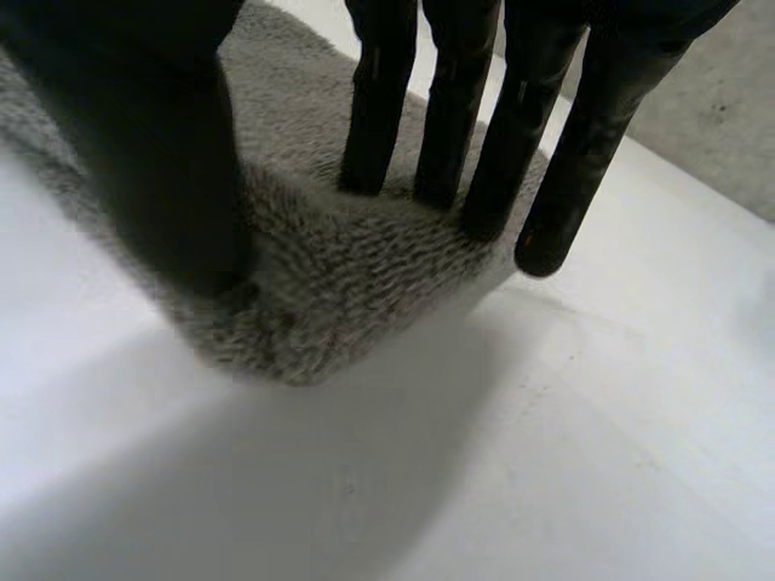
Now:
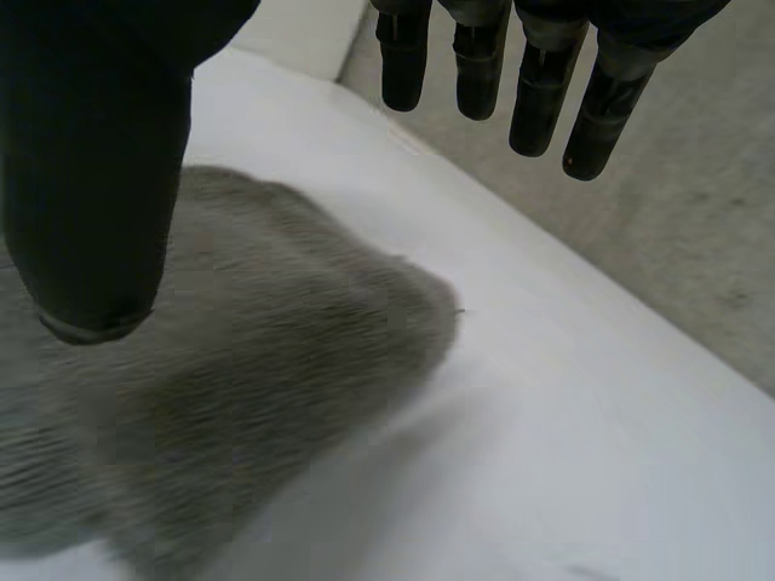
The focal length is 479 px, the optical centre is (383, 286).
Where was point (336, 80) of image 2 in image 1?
out of view
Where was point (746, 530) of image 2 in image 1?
[701, 287]
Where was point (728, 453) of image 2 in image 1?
[694, 238]
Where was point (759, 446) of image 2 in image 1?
[729, 238]
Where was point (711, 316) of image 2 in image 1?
[692, 135]
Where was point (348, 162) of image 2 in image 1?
out of view
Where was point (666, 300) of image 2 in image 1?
[645, 126]
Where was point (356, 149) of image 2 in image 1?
out of view
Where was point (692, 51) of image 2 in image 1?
out of view
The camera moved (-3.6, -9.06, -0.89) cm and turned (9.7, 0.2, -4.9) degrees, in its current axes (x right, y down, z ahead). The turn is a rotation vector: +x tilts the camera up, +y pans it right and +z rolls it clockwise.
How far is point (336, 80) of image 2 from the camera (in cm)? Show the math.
Same point in image 1: out of view, so can't triangulate
Depth: about 95.0 cm
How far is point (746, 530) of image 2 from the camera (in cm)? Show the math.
Same point in image 1: (701, 287)
Lens distortion: small
Without the rotation = (701, 287) rotated by (-9.7, -0.2, 4.9) degrees = (700, 397)
Parallax in y = 397 - 530 = -133 px
Pixels from centre = 397 - 286 = 111 px
Depth = (focal length * move down - pixels from centre * move ahead) / parallax = (479 * (-9.06) - 111 * (-0.89)) / (-133) = (-4339.74 - (-98.79)) / (-133) = -4240.95 / (-133) = 31.9 cm
